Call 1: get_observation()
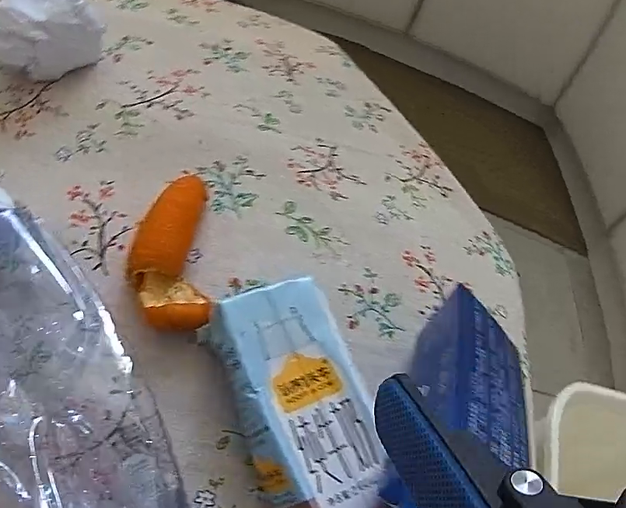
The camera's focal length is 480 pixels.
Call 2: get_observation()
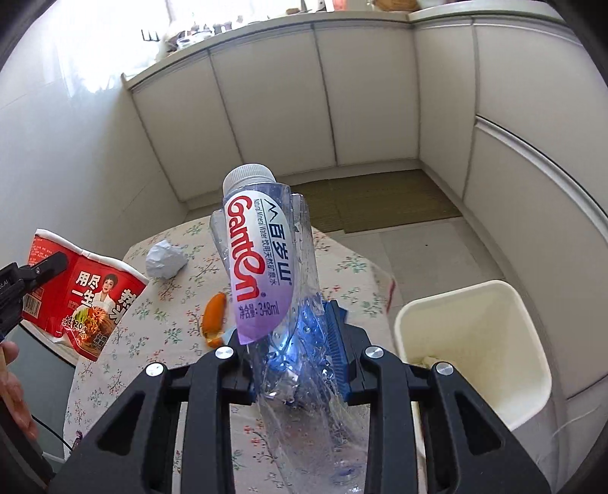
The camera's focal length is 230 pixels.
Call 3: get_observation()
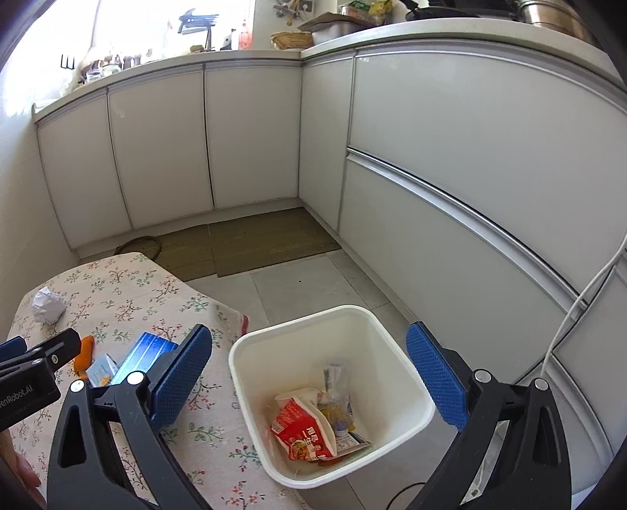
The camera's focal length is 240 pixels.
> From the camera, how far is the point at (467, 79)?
11.0 inches
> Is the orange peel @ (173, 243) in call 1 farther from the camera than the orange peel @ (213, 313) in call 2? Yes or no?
no
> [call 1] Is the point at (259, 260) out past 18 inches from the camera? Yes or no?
no
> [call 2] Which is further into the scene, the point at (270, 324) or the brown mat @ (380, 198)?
the brown mat @ (380, 198)
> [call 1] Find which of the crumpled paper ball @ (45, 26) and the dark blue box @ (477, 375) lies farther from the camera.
the crumpled paper ball
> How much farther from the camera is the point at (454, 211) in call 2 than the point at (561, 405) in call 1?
19.6 inches
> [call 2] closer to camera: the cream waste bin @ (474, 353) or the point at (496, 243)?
the cream waste bin @ (474, 353)
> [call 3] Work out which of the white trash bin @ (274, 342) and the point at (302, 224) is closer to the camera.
the white trash bin @ (274, 342)
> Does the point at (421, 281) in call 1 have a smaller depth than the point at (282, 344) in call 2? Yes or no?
no
